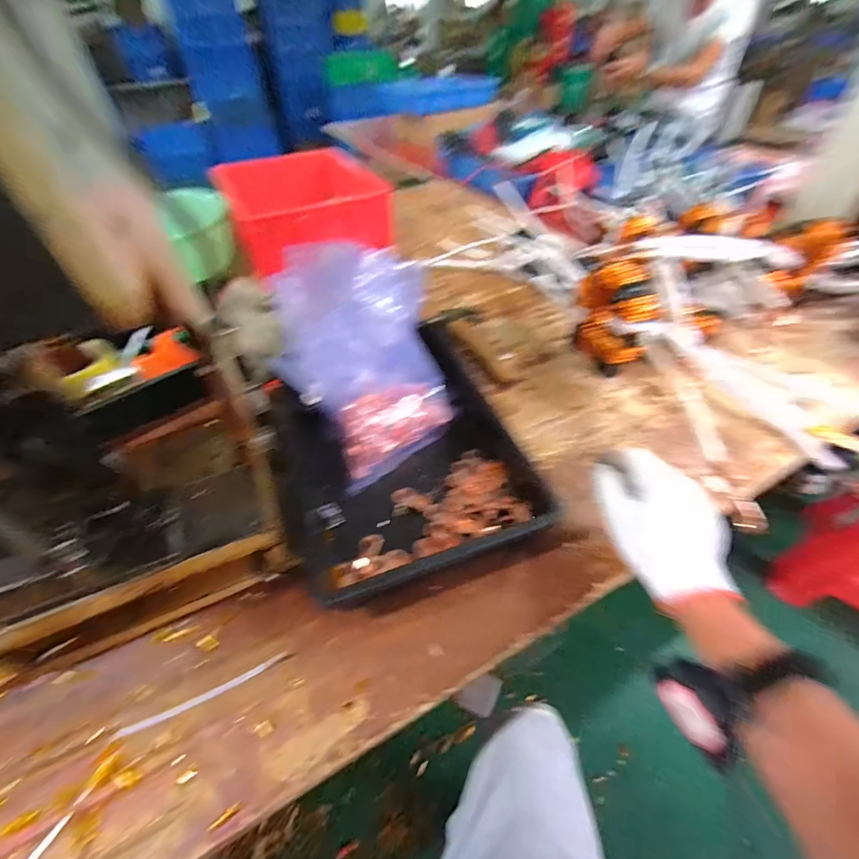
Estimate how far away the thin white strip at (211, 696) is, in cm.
34.1
